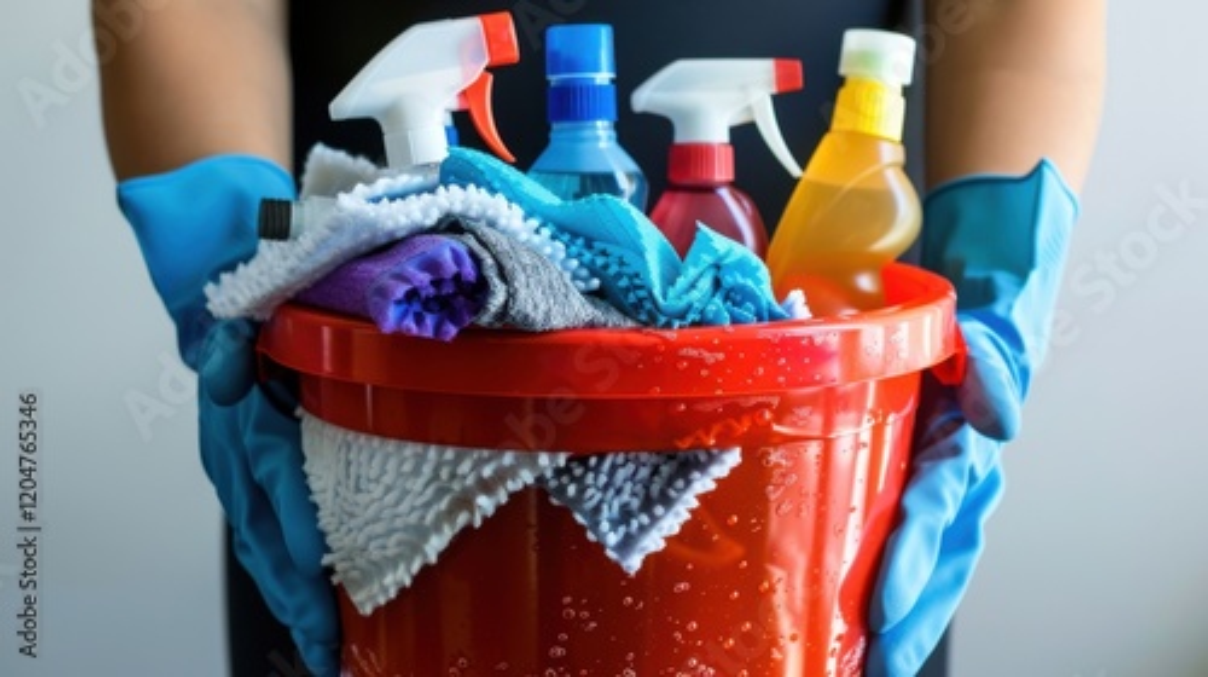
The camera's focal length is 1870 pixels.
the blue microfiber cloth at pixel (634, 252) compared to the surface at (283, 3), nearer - The blue microfiber cloth at pixel (634, 252).
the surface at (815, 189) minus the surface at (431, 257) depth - 0.216 metres.
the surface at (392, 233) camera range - 0.783 metres.
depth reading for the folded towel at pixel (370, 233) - 0.783 metres.
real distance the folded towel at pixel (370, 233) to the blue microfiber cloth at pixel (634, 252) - 0.111 metres.
